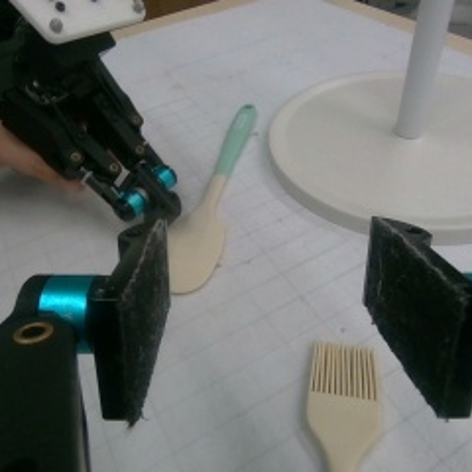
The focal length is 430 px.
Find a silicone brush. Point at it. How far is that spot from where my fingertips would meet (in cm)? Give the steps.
Where the fingertips would meet: pixel (258, 259), depth: about 11.2 cm
Silicone brush: pixel (343, 394), depth: about 18.7 cm
Ahead = object depth - fingertip depth = 18.7 - 11.2 = 7.5 cm
Right of the fingertips: about 4.3 cm
Down from the fingertips: about 6.4 cm
Distance = sqrt(ahead^2 + right^2 + down^2) = sqrt(7.5^2 + 4.3^2 + 6.4^2) = 10.8 cm
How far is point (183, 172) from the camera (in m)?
0.328
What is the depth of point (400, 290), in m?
0.091
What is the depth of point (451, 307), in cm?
7.1
